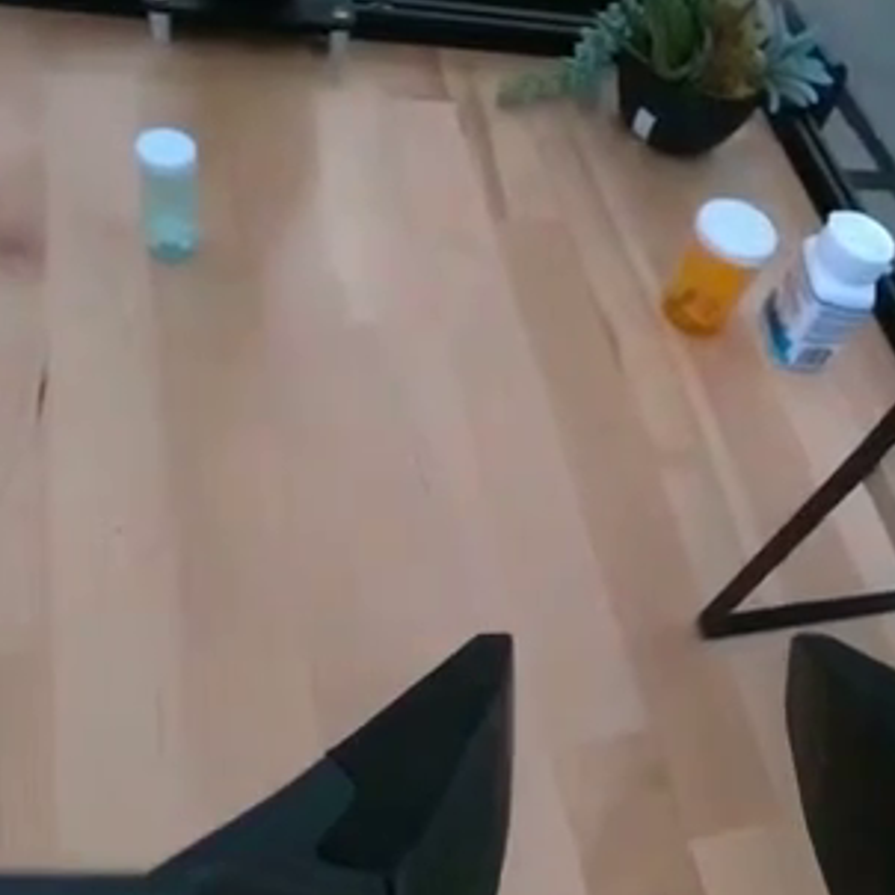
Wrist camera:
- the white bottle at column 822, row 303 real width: 50 mm.
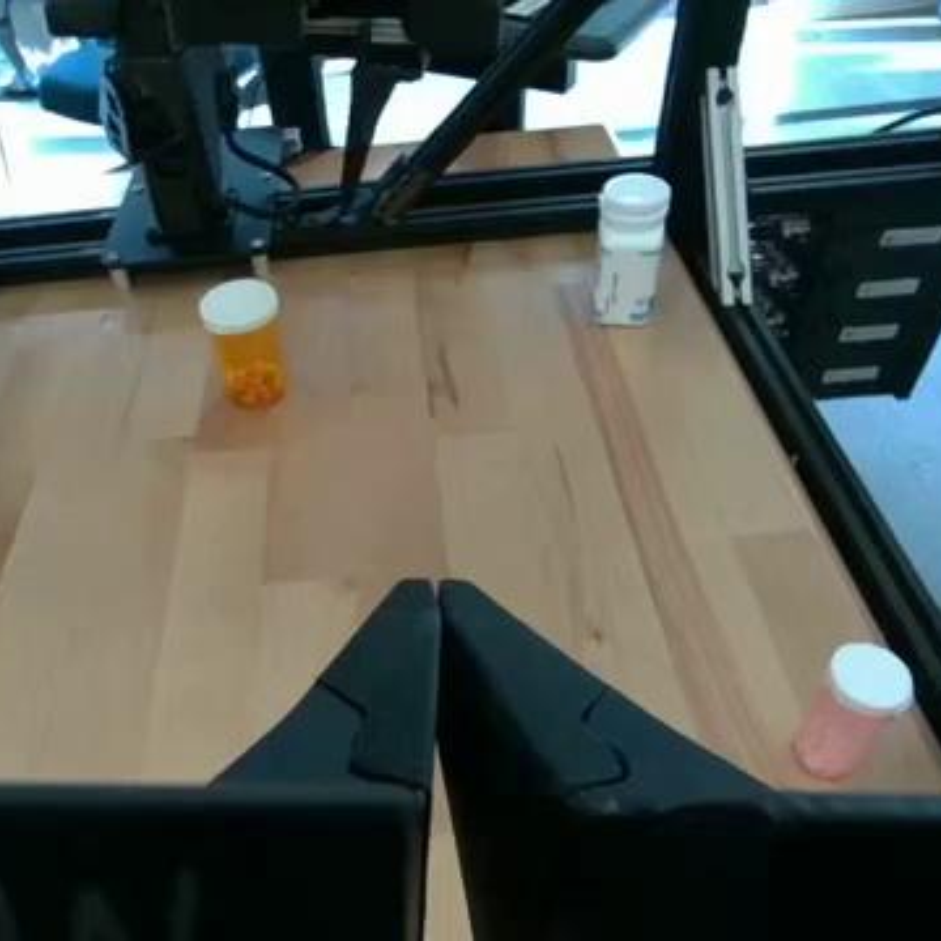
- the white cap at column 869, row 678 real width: 27 mm.
